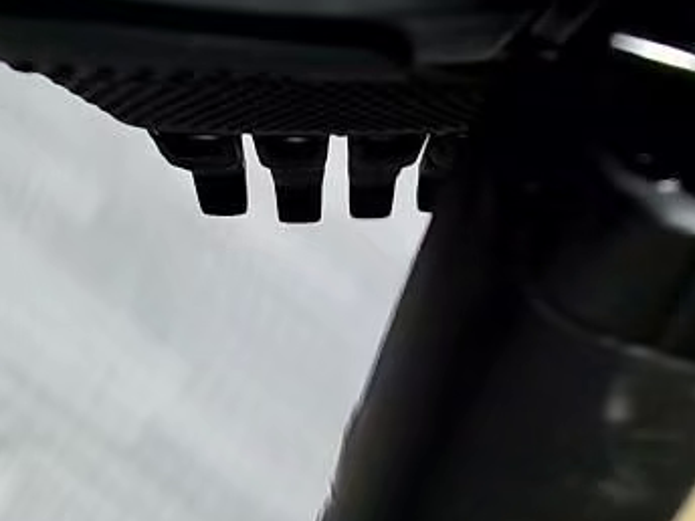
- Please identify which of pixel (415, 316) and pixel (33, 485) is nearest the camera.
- Pixel (415, 316).
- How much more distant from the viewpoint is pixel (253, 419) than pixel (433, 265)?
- 65.1 cm.
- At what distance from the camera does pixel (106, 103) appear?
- 7.9 cm.
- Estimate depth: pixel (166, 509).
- 61.3 cm.
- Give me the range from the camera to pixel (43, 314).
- 68.0 cm.
